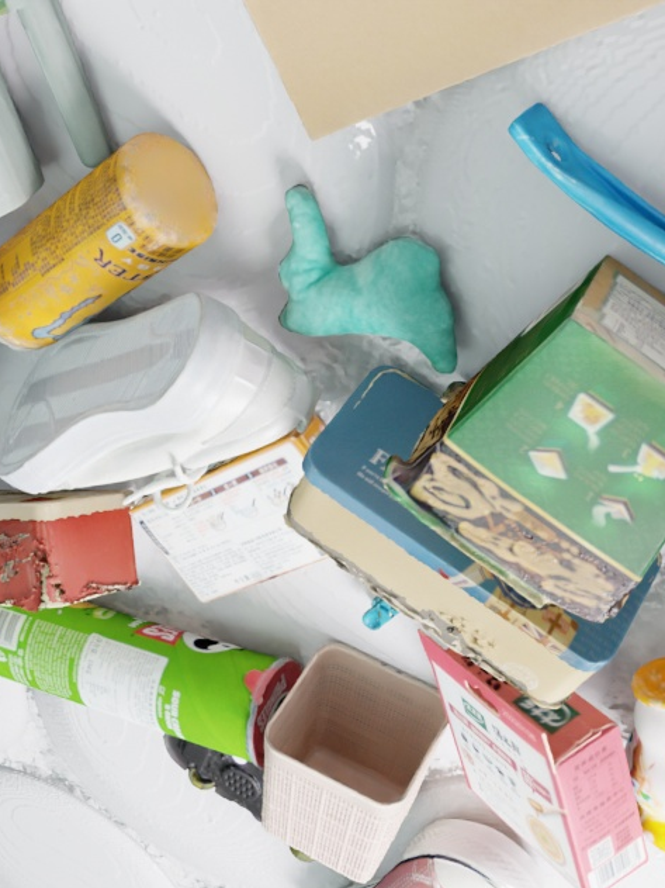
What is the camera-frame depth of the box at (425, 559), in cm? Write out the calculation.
Edges: (322, 425), (617, 652)
True span across the line of sight ≈ 17.9 cm
Span in pixels = √((617 − 322)² + (652 − 425)²) = 372 px
Focal length ≈ 1290 px
Distance from the camera = focal length × true span ÷ span in pixels = 1290 × 17.9 ÷ 372 = 62.1 cm
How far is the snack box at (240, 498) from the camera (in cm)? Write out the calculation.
Edges: (132, 518), (323, 423)
True span across the line of sight ≈ 12.2 cm
Span in pixels = √((323 − 132)² + (518 − 423)²) = 213 px
Distance from the camera = focal length × true span ÷ span in pixels = 1290 × 12.2 ÷ 213 = 73.9 cm
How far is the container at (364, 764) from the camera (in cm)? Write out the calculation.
Edges: (388, 665), (294, 853)
True span across the line of sight ≈ 12.8 cm
Span in pixels = √((388 − 294)² + (853 − 665)²) = 210 px
Distance from the camera = focal length × true span ÷ span in pixels = 1290 × 12.8 ÷ 210 = 78.6 cm
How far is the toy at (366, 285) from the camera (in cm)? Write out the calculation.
Edges: (279, 265), (454, 314)
True span across the line of sight ≈ 8.5 cm
Span in pixels = √((454 − 279)² + (314 − 265)²) = 182 px
Distance from the camera = focal length × true span ÷ span in pixels = 1290 × 8.5 ÷ 182 = 60.2 cm
